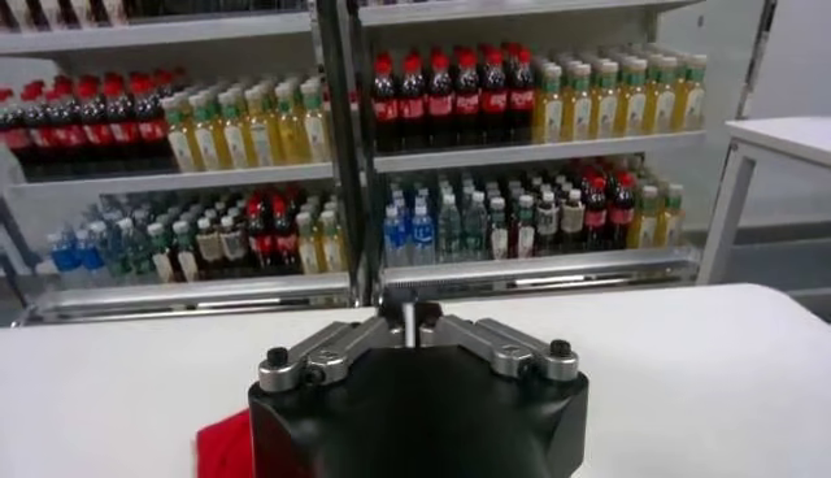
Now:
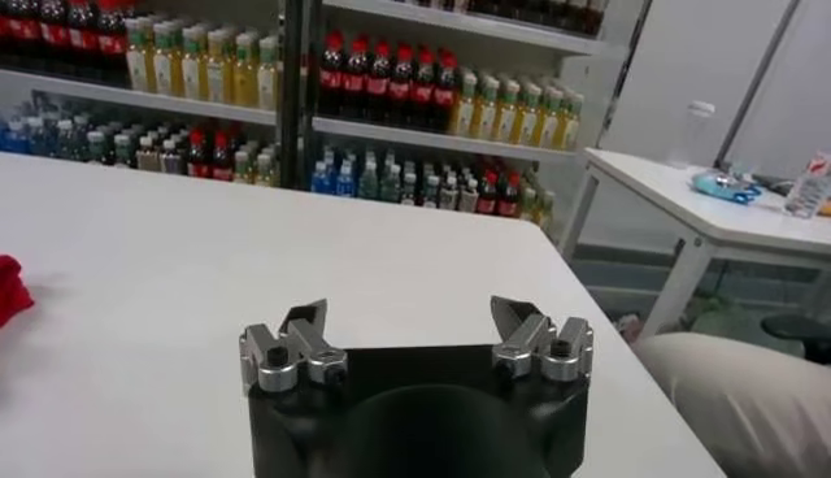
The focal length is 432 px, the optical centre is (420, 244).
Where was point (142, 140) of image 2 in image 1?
[200, 223]
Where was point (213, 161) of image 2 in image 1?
[275, 230]
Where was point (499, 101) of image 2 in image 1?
[593, 89]
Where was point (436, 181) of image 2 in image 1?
[530, 201]
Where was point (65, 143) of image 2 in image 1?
[129, 242]
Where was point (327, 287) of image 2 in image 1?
out of view
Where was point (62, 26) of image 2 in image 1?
[103, 124]
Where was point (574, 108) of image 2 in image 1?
[695, 73]
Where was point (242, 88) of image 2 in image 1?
[291, 144]
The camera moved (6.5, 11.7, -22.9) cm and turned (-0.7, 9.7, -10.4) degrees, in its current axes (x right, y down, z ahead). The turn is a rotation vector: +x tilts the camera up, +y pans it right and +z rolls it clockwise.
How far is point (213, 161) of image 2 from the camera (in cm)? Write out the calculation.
Match in image 1: (275, 230)
Lens distortion: small
Corrected for the turn = (275, 230) rotated by (0.7, -9.7, 10.4) degrees = (194, 189)
Disparity in y = 189 - 161 = 28 px
Pixels from centre = 189 - 244 = -55 px
Depth = (focal length · move down - pixels from centre · move ahead) / disparity = (432 · 11.7 - (-55) · (-22.9)) / 28 = (5054.4 - 1259.5) / 28 = 3794.9 / 28 = 135.5 cm
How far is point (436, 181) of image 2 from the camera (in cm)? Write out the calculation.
Match in image 1: (530, 201)
Lens distortion: small
Corrected for the turn = (530, 201) rotated by (0.7, -9.7, 10.4) degrees = (461, 210)
Disparity in y = 210 - 181 = 29 px
Pixels from centre = 210 - 244 = -34 px
Depth = (focal length · move down - pixels from centre · move ahead) / disparity = (432 · 11.7 - (-34) · (-22.9)) / 29 = (5054.4 - 778.6) / 29 = 4275.8 / 29 = 147.4 cm
